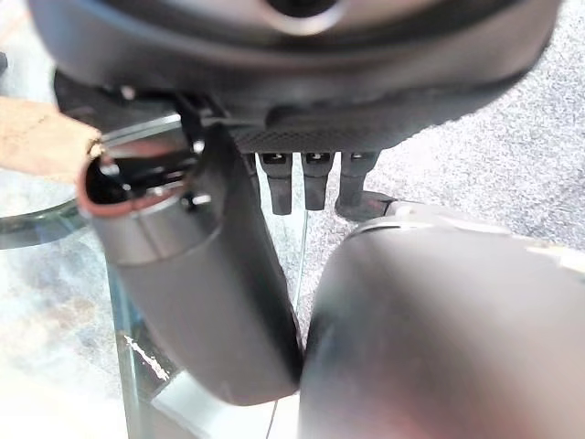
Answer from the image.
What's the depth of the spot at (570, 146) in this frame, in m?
0.526 meters, roughly.
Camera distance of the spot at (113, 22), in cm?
Estimated at 4.1 centimeters.
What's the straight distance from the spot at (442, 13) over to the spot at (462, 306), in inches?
Best guess: 3.3 inches.
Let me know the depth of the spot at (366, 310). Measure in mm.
I'd estimate 102 millimeters.
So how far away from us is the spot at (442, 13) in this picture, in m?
0.042 meters.
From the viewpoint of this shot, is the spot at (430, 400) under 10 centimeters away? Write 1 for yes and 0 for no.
1
